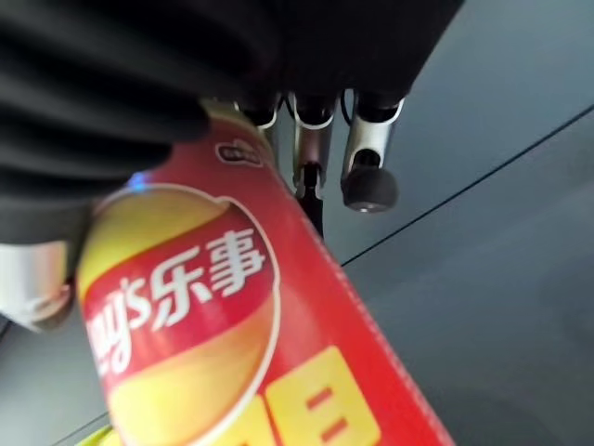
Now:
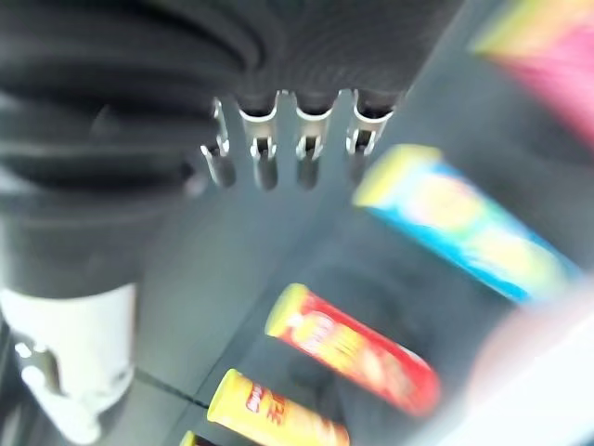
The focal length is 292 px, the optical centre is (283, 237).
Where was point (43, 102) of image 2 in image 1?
on the gripper
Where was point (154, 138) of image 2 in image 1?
on the gripper
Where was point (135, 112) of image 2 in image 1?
on the gripper
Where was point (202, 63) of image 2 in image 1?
on the gripper
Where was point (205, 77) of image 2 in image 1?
on the gripper
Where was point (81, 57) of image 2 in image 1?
on the gripper
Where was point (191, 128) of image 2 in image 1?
on the gripper
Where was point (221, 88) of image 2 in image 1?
on the gripper
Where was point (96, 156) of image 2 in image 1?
on the gripper
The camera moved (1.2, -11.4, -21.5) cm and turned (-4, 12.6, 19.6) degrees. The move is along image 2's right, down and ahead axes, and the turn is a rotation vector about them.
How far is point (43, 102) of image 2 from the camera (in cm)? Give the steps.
Same point in image 1: it moves with the camera, so can't triangulate
Depth by eye ≈ 5.2 cm
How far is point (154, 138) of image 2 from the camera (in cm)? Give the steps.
Same point in image 1: it moves with the camera, so can't triangulate
Depth by eye ≈ 6.4 cm
